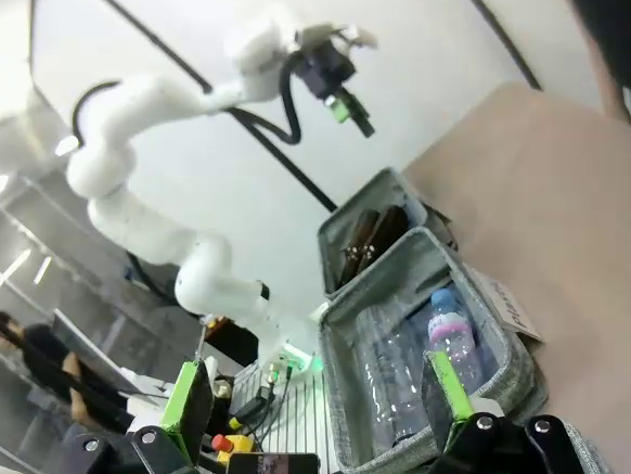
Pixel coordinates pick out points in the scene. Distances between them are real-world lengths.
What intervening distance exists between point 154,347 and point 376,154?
2.72 metres

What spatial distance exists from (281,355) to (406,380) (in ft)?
1.67

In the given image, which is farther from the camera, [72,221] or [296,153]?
[72,221]

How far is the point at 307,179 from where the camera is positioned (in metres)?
1.27

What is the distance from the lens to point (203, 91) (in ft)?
3.95

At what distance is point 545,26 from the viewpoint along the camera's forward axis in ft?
3.85

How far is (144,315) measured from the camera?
10.632 feet

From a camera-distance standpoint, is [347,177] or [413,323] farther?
[347,177]

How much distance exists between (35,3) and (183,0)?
683 mm

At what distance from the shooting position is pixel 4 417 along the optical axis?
1.85 metres

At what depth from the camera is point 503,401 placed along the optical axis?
0.31 m

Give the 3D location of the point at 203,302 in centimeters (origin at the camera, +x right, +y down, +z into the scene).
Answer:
(-24.2, 14.0, 82.7)

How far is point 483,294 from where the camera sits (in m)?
0.39

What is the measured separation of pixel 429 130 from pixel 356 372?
98.7 centimetres

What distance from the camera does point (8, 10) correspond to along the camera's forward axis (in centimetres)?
123.1

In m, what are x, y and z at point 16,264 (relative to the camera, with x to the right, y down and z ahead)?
(-2.394, 0.193, 2.547)

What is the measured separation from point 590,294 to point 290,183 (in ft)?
3.46

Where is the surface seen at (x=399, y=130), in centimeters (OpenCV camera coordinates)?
(28.4, -35.9, 129.1)

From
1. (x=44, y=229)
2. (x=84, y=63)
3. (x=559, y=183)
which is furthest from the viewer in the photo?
(x=44, y=229)

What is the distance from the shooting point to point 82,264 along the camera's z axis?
3.02 m

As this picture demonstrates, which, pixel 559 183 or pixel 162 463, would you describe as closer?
pixel 162 463

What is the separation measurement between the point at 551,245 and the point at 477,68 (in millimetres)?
992

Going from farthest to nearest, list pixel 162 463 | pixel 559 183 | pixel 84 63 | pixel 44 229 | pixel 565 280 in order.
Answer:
pixel 44 229, pixel 84 63, pixel 559 183, pixel 565 280, pixel 162 463
